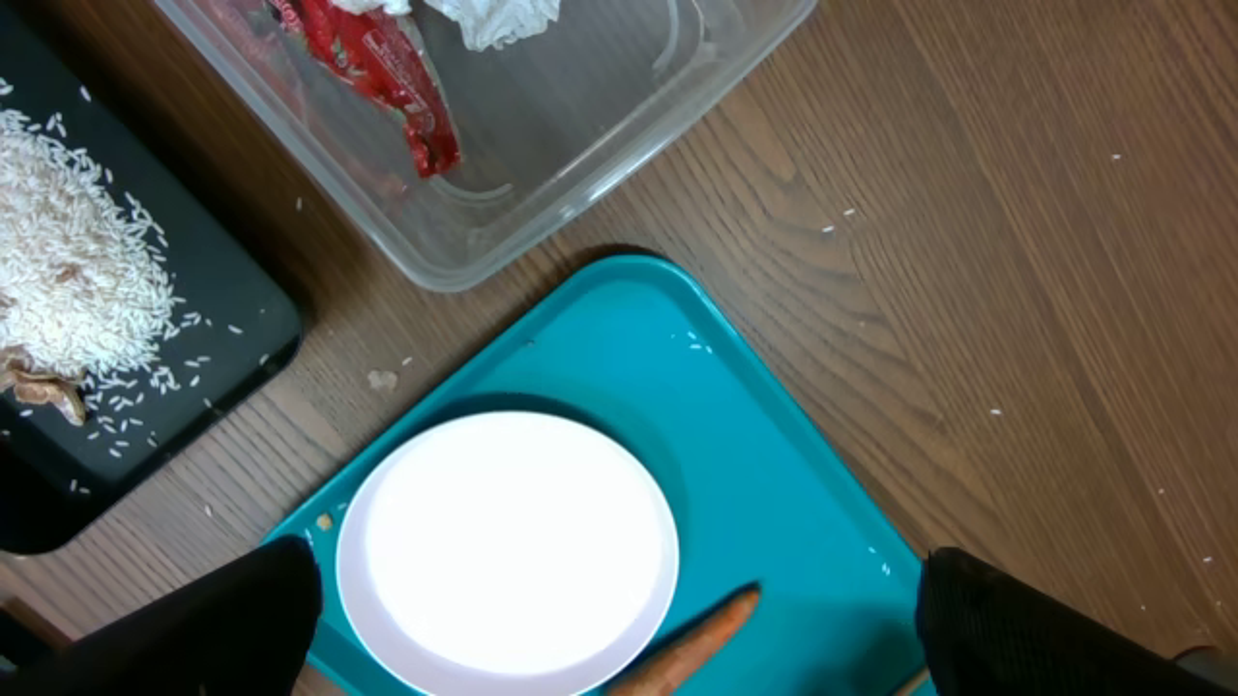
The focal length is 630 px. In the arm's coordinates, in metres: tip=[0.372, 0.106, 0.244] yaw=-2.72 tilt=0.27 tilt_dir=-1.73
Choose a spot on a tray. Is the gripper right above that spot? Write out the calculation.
Tray: pixel (625, 356)
Where the gripper would land: (551, 308)
Error right in the image ≈ 0.040 m
Error up in the image ≈ -0.029 m
Image right, in the arm's axes = (cos(yaw), sin(yaw)) = (cos(-2.72), sin(-2.72)) = (-0.912, -0.409)
Image up, in the arm's axes = (-sin(yaw), cos(yaw)) = (0.409, -0.912)
Move = error right · image right + error up · image up = 0.040 · (-0.912, -0.409) + (-0.029) · (0.409, -0.912) = (-0.048, 0.010) m
New position = tip + move = (0.372, 0.106) + (-0.048, 0.010) = (0.324, 0.116) m
Length of the move = √((-0.048)² + 0.010²) = 0.049 m
Lined up (within 0.02 m)? 0.049 ≥ 0.02, so no
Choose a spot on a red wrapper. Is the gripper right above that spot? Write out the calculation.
Red wrapper: pixel (368, 45)
Where the gripper would land: (551, 308)
Error right in the image ≈ -0.076 m
Error up in the image ≈ 0.119 m
Image right, in the arm's axes = (cos(yaw), sin(yaw)) = (cos(-2.72), sin(-2.72)) = (-0.912, -0.409)
Image up, in the arm's axes = (-sin(yaw), cos(yaw)) = (0.409, -0.912)
Move = error right · image right + error up · image up = -0.076 · (-0.912, -0.409) + 0.119 · (0.409, -0.912) = (0.118, -0.077) m
New position = tip + move = (0.372, 0.106) + (0.118, -0.077) = (0.490, 0.029) m
Length of the move = √(0.118² + (-0.077)²) = 0.141 m
Lined up (within 0.02 m)? 0.141 ≥ 0.02, so no
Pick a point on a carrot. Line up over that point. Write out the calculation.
Carrot: pixel (681, 658)
Where the gripper would land: (551, 308)
Error right in the image ≈ 0.073 m
Error up in the image ≈ -0.214 m
Image right, in the arm's axes = (cos(yaw), sin(yaw)) = (cos(-2.72), sin(-2.72)) = (-0.912, -0.409)
Image up, in the arm's axes = (-sin(yaw), cos(yaw)) = (0.409, -0.912)
Move = error right · image right + error up · image up = 0.073 · (-0.912, -0.409) + (-0.214) · (0.409, -0.912) = (-0.154, 0.165) m
New position = tip + move = (0.372, 0.106) + (-0.154, 0.165) = (0.218, 0.271) m
Length of the move = √((-0.154)² + 0.165²) = 0.226 m
Lined up to begin with (within 0.02 m)? 0.226 ≥ 0.02, so no
